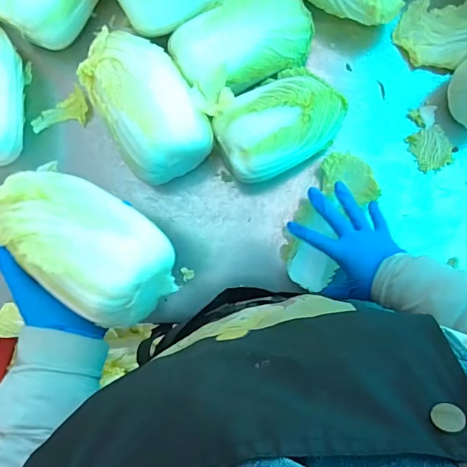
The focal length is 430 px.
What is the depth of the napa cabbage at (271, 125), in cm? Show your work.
Endpoints: (217, 144), (346, 100)
Actual span ≈ 16.2 cm
Span in the image = √((346 - 217)² + (144 - 100)²) = 136 px
Depth = focal length · actual span / span in the image = 430 · 16.2 / 136 = 51.2 cm
